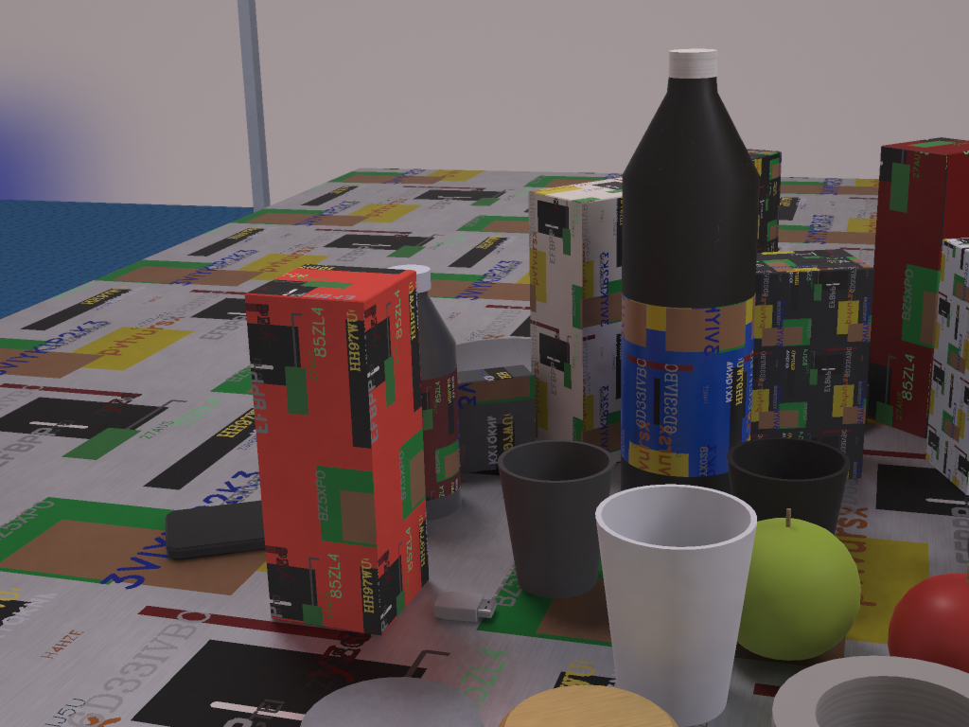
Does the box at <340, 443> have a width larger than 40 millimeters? Yep
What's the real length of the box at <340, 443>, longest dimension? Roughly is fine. 211 millimeters
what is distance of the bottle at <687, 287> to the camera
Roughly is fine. 834 millimeters
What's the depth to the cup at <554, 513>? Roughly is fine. 774 millimeters
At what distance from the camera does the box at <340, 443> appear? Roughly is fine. 731 millimeters
